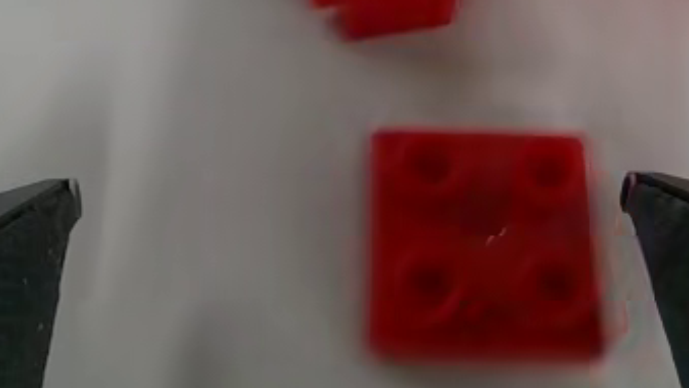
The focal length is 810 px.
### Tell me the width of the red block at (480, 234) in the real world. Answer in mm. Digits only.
30

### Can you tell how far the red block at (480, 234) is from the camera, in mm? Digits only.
111

